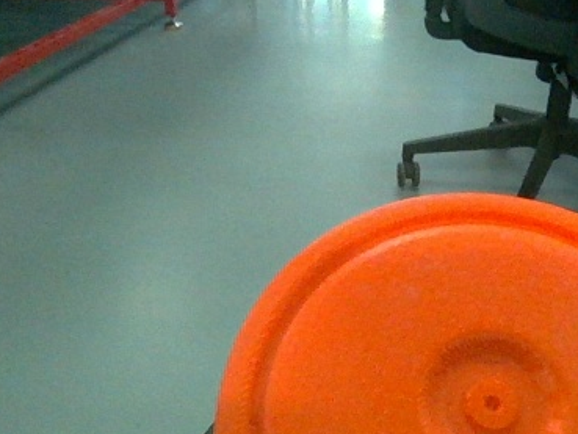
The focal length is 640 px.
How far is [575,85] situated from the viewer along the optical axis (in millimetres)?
1044

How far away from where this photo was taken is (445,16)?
123.5 centimetres

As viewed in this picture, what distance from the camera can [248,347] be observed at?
0.214 ft

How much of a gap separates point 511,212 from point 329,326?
0.02 metres

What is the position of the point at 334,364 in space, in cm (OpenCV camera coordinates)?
(0.5, 1.5, 6.3)

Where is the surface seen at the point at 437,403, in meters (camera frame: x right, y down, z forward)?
(0.015, 0.019, 0.061)

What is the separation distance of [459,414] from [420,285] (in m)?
0.01

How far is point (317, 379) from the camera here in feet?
0.21

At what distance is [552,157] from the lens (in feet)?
4.12

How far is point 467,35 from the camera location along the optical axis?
1116 mm

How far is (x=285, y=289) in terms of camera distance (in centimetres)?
6.7

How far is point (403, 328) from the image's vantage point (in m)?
0.06

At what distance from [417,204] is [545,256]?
15 mm

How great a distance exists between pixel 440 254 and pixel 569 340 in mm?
16

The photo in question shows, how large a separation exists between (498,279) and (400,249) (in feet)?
0.03

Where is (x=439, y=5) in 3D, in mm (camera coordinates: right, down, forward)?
(299, -424, 1241)

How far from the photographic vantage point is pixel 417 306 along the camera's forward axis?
2.47 inches
